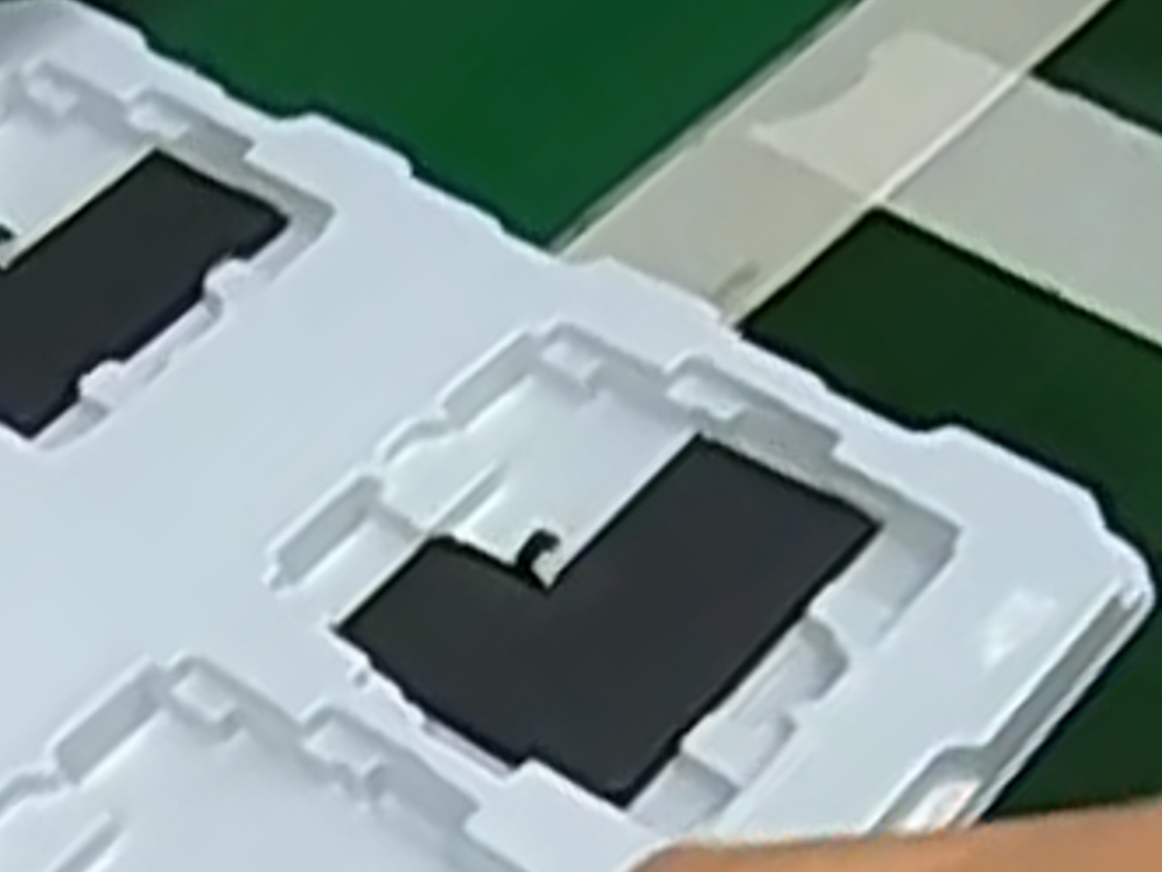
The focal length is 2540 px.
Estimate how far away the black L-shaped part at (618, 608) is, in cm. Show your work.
Edge pixels: (724, 445), (458, 735)
Physical size ≈ 6.8 cm
Size in pixels = sqrt((724 - 458)^2 + (735 - 445)^2) = 394 px
Depth = focal length * physical size / size in pixels = 2540 * 6.8 / 394 = 43.8 cm
